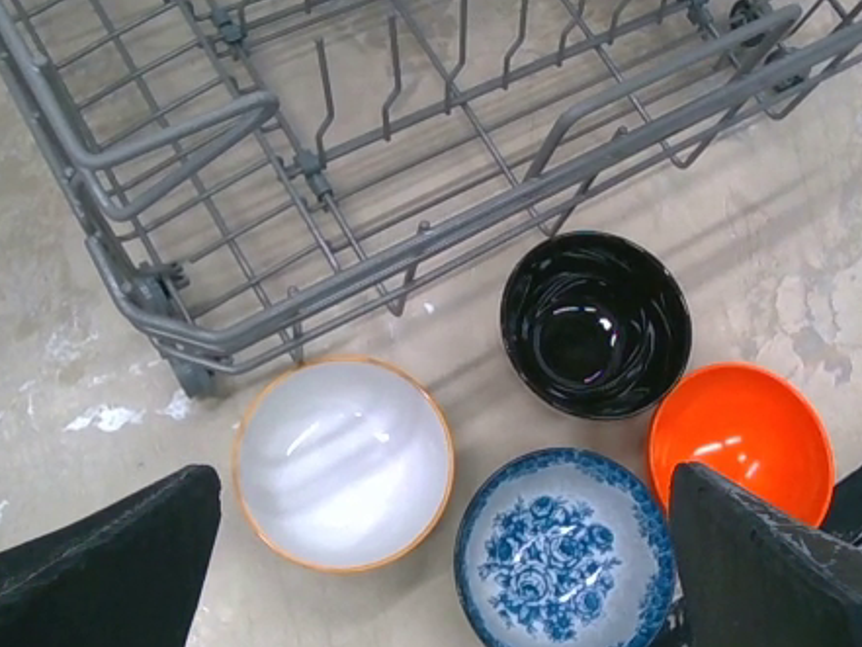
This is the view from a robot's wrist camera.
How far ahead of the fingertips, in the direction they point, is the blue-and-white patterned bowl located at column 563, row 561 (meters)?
Still 0.125 m.
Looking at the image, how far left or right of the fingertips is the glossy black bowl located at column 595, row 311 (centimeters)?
That's 7.9 cm to the right.
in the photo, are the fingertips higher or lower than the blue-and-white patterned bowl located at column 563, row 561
The fingertips are higher in the photo.
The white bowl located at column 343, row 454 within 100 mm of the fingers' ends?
Nope.
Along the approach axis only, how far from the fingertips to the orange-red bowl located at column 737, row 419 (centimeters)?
About 19.8 cm, forward only.
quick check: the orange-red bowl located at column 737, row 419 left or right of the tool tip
Right for the orange-red bowl located at column 737, row 419.
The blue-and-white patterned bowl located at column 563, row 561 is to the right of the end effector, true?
Yep.
